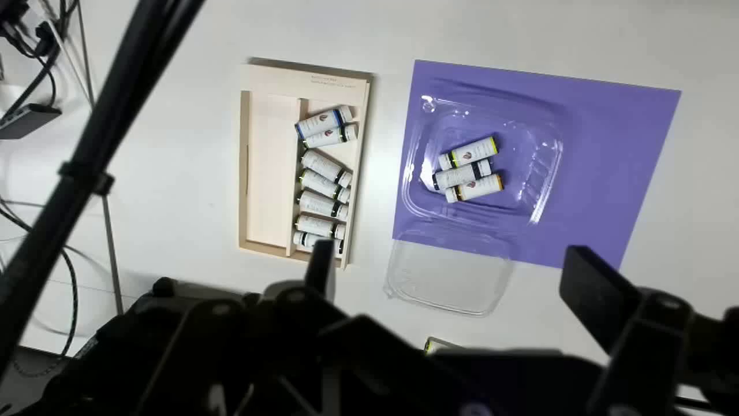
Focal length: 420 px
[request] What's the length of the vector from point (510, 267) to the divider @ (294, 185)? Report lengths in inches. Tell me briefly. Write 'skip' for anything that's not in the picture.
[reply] roughly 14 inches
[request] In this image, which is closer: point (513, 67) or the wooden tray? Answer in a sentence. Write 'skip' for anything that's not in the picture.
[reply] Point (513, 67) is nearer the lens.
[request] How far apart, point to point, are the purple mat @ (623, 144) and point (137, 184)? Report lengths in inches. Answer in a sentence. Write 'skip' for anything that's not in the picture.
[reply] My estimate is 29 inches.
